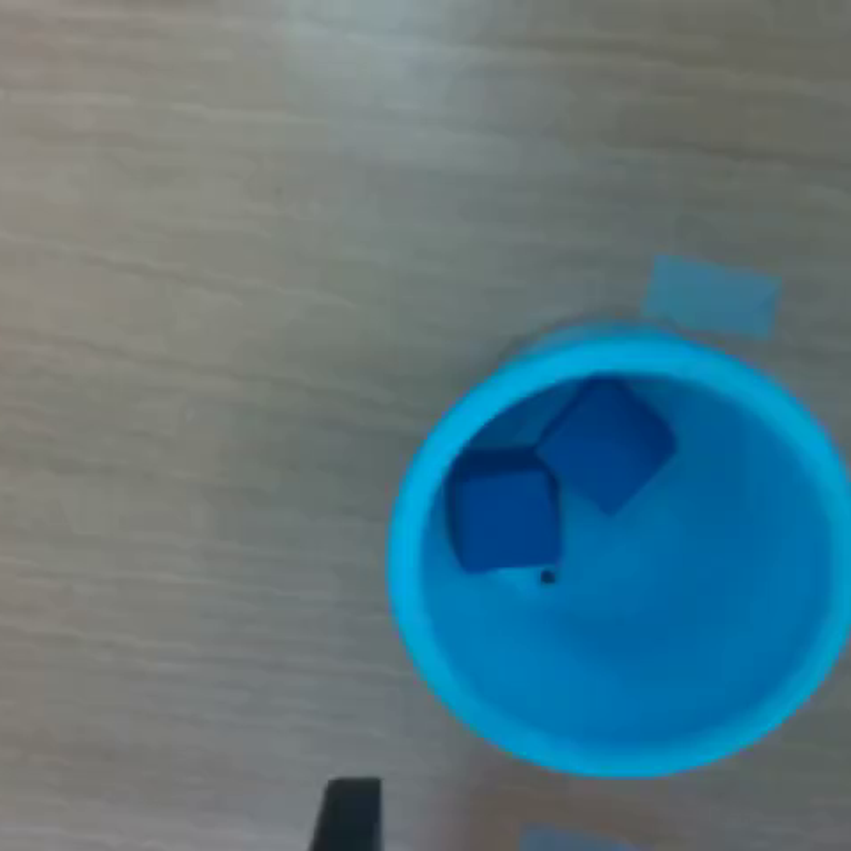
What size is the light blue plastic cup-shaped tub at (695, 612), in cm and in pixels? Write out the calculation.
Actual span ≈ 9.9 cm
Edges: (418, 454), (834, 662)
Apparent span = sqrt((834 - 418)^2 + (662 - 454)^2) = 465 px
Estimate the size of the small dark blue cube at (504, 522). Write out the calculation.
Actual span ≈ 3.1 cm
Edges: (499, 450), (507, 565)
Apparent span = sqrt((507 - 499)^2 + (565 - 450)^2) = 115 px
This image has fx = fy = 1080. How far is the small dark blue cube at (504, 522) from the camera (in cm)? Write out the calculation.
Distance = focal length * actual span / apparent span = 1080 * 3.1 / 115 = 29.1 cm
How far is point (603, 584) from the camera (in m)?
0.304
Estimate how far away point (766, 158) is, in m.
0.276
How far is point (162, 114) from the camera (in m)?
0.285
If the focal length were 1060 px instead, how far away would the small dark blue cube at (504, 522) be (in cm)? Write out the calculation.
Distance = focal length * actual span / apparent span = 1060 * 3.1 / 115 = 28.6 cm
